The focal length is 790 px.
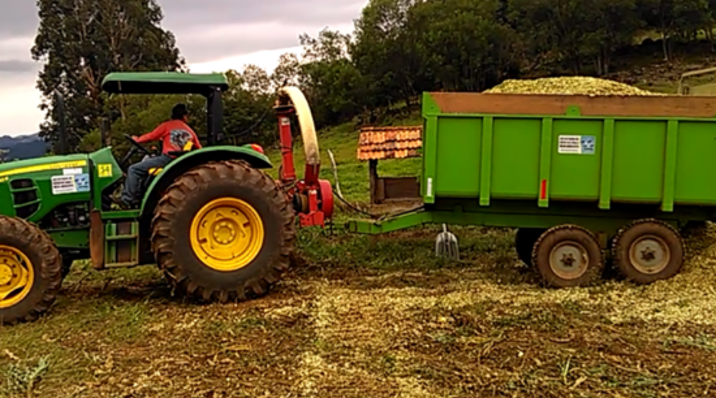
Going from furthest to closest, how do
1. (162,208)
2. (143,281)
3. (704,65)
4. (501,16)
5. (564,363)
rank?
1. (501,16)
2. (704,65)
3. (143,281)
4. (162,208)
5. (564,363)

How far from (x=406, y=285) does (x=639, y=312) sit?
2302 millimetres

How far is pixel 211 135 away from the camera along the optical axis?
7.74 meters

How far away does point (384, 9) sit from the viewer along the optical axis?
45.2 meters

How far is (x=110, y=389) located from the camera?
4863 millimetres

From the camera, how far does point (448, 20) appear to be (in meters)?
39.7

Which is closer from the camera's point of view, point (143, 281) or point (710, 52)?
point (143, 281)

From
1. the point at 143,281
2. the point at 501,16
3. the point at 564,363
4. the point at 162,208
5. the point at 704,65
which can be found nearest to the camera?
the point at 564,363

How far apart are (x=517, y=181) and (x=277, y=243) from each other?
248cm

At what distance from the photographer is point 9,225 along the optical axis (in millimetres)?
6595

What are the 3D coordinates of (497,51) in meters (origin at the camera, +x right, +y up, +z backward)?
(7.14, 7.55, -40.39)

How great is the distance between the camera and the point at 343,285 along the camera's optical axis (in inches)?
316

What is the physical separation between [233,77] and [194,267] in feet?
112

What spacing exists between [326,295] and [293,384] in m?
2.50

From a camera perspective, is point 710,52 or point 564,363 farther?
point 710,52

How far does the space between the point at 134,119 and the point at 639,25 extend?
3563 centimetres

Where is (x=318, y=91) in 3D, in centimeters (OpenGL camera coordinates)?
(-221, 597, -4389)

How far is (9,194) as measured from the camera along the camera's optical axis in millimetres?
7189

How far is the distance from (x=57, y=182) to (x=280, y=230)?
2.10 m

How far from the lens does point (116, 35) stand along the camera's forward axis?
129 feet

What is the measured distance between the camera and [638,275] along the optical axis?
7681 mm

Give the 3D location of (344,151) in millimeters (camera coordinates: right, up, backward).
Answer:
(-507, 1755, -29193)
